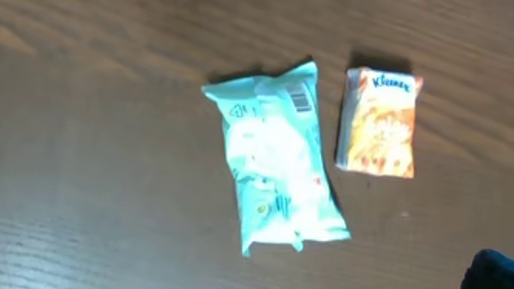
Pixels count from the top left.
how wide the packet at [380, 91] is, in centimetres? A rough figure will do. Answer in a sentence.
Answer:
Width-wise, the packet at [380, 91] comes in at 5 cm.
